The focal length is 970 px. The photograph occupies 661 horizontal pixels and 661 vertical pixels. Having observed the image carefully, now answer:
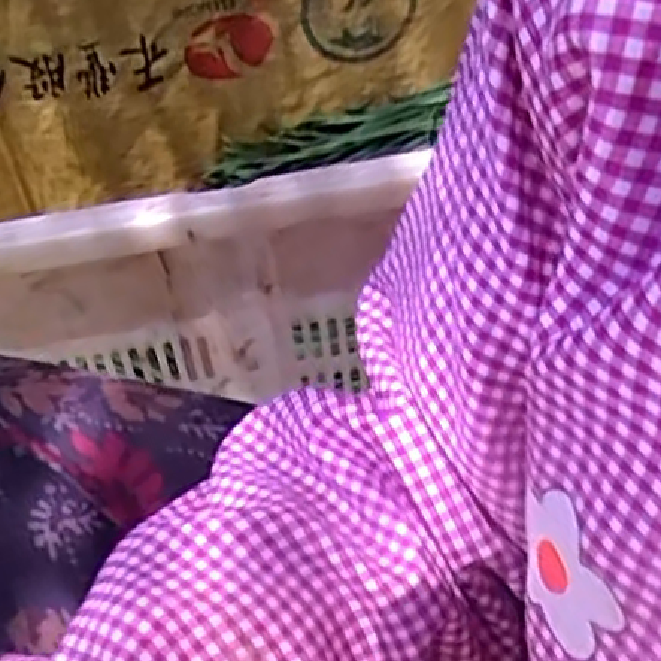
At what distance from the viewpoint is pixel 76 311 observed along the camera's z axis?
56.4 centimetres

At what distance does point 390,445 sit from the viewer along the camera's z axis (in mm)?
330

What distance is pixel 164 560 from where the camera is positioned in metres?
0.31

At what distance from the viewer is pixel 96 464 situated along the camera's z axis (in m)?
0.38

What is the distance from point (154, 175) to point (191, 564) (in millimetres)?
752

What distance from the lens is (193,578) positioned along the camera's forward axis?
0.31 metres

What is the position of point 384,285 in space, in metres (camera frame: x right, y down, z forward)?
(0.020, -0.017, 0.373)

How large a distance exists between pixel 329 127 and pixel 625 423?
0.83 metres

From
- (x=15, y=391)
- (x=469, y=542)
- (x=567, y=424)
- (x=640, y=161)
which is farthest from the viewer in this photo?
(x=15, y=391)

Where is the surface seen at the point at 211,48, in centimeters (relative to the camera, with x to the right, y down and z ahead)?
(-11.6, -27.5, 93.5)

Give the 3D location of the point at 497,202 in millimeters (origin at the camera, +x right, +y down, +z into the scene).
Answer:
(44, -34, 257)

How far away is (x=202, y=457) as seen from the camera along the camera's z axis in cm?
39.2

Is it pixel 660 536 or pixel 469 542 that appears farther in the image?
pixel 469 542

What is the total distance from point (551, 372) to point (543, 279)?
0.05m

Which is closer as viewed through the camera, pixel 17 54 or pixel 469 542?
pixel 469 542

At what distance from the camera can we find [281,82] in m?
0.98

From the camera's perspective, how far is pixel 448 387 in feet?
1.02

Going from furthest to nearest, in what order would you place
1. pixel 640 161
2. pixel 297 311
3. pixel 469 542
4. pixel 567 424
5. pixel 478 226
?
pixel 297 311 → pixel 469 542 → pixel 478 226 → pixel 567 424 → pixel 640 161

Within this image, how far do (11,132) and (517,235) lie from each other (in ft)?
2.53

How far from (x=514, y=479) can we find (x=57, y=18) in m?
0.72

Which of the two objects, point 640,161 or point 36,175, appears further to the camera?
point 36,175

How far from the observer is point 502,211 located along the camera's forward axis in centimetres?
25.6

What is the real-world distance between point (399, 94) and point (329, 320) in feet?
1.50
